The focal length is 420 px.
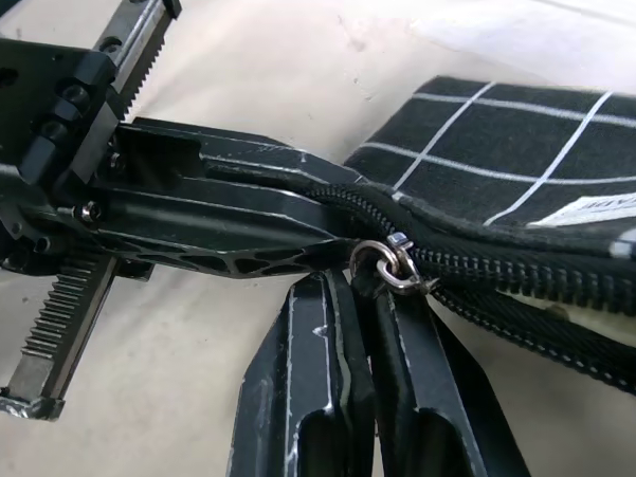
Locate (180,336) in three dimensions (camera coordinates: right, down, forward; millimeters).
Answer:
(-53, 38, 159)

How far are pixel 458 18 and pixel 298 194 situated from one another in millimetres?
170

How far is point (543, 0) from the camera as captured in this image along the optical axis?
200 millimetres

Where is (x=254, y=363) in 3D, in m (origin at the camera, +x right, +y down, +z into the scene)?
(-0.010, 0.019, 0.065)

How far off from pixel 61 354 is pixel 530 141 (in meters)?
0.15

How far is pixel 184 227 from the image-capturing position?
93mm

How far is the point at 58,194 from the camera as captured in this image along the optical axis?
3.41 inches

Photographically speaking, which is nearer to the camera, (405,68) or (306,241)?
(306,241)

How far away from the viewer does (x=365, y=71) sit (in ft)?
0.67

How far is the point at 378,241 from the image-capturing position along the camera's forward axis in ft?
0.26

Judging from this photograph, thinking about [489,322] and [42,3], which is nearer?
[489,322]

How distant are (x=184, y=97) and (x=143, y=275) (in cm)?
13.8

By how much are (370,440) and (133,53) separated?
10.6 cm

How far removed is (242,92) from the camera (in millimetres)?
224

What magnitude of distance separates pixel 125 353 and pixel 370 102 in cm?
15.3

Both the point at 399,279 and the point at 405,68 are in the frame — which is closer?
the point at 399,279

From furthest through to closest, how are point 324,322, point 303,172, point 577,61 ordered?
point 577,61 > point 303,172 > point 324,322

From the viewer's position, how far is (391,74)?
200 millimetres

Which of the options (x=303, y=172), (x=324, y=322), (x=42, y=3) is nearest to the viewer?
(x=324, y=322)

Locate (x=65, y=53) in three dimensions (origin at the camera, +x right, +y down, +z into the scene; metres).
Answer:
(-0.058, -0.043, 0.093)

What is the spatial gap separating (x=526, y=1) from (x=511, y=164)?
125 millimetres

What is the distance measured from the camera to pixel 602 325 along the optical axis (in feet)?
0.20

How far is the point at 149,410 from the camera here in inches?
5.92
